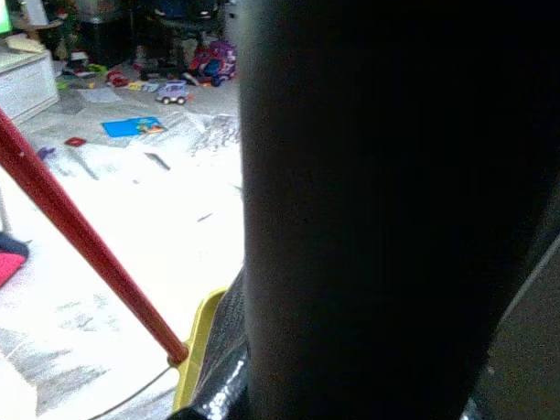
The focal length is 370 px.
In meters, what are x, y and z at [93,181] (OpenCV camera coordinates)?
(-0.606, -0.093, 1.213)

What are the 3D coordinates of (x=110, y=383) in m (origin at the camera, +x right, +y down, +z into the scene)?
(-0.338, 0.347, 0.746)

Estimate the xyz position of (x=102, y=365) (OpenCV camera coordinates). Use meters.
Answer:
(-0.364, 0.320, 0.769)

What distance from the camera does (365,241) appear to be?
0.055 meters

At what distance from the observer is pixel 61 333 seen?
2.642ft

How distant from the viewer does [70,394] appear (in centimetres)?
72.6

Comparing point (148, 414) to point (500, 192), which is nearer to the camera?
point (500, 192)

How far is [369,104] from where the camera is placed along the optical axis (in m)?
0.050

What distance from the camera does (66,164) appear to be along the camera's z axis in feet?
4.181

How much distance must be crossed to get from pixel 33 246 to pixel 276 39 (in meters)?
1.113

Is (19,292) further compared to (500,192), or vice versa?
(19,292)

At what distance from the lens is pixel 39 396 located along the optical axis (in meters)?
0.721

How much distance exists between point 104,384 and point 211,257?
1.230ft

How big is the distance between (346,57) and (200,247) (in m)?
1.005

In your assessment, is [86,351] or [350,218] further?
[86,351]

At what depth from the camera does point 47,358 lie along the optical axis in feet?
2.525

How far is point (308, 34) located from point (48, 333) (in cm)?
94.8

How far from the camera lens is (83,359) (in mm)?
774

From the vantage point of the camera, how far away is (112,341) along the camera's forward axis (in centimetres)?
80.3
